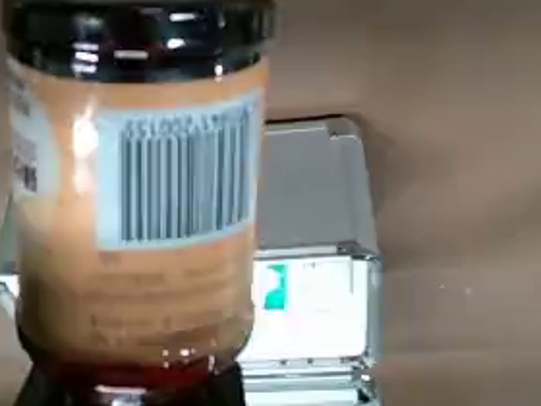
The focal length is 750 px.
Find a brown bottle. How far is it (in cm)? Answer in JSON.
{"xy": [134, 76], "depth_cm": 10.7}
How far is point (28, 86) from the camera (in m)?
0.112
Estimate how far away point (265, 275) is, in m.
0.469
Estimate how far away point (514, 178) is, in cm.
57.3
